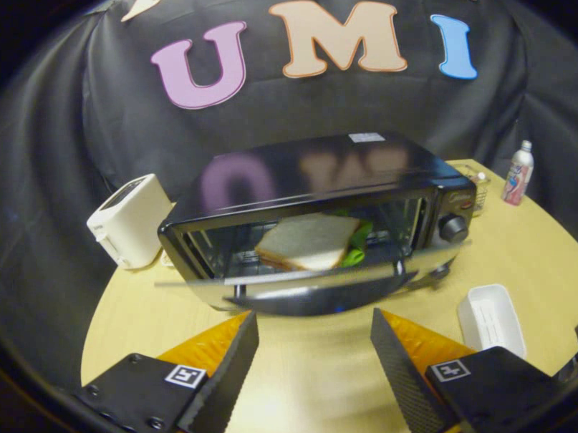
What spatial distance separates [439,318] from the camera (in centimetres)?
24.5

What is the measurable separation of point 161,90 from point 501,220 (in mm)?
1000

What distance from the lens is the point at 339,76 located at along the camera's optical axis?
1.727 ft

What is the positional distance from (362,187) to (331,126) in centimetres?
50.7

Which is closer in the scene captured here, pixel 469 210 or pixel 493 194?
pixel 469 210

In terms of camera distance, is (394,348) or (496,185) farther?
(496,185)

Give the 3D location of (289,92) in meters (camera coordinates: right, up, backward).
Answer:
(-0.010, 0.393, -0.566)

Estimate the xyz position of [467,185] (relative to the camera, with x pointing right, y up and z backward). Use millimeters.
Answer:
(177, 38, -184)

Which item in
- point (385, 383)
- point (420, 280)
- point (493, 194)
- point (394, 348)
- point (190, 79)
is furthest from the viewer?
point (190, 79)

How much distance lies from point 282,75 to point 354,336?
2.243 feet

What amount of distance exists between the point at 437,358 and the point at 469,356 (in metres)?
0.016

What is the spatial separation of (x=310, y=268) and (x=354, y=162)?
14.9 cm

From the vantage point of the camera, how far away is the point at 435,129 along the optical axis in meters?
0.606

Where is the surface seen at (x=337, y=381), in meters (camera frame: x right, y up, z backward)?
(0.050, -0.221, -0.205)

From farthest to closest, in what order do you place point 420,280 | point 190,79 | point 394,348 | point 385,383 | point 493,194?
point 190,79 > point 493,194 > point 420,280 > point 385,383 > point 394,348

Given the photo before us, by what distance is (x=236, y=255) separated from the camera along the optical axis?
0.346m

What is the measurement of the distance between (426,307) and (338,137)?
0.336 metres

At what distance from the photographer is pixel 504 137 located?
22.73 inches

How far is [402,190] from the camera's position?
197 millimetres

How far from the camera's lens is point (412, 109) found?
57.5 cm

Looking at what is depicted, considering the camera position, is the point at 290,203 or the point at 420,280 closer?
the point at 290,203

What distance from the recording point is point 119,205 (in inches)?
15.82

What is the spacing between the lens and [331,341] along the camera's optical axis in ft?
0.853
